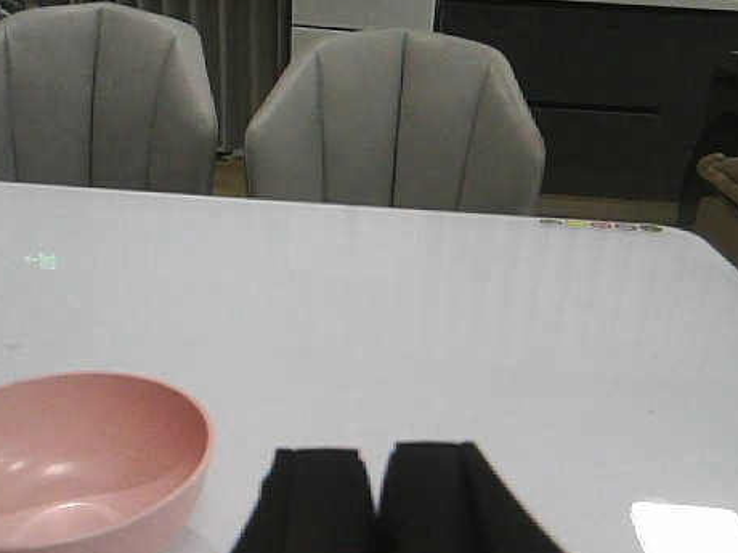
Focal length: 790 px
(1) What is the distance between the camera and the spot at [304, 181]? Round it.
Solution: 4 ft
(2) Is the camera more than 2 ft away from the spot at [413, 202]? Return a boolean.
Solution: true
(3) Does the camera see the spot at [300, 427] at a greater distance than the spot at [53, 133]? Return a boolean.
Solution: false
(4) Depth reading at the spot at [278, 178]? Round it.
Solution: 4 ft
